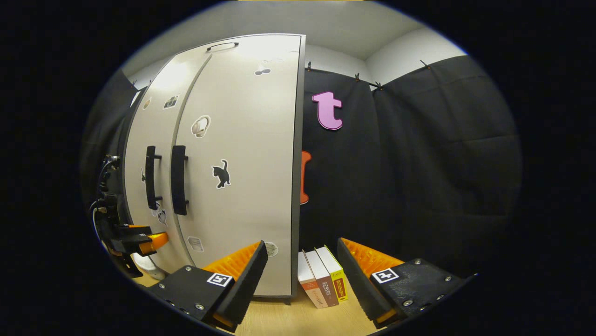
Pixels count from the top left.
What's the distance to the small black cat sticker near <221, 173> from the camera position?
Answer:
258 mm
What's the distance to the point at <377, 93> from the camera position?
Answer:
999 mm
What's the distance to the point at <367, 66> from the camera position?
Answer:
1181 mm
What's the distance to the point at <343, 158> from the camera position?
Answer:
916 mm
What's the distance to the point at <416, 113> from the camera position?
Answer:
674 mm
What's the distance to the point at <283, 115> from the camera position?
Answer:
282 mm
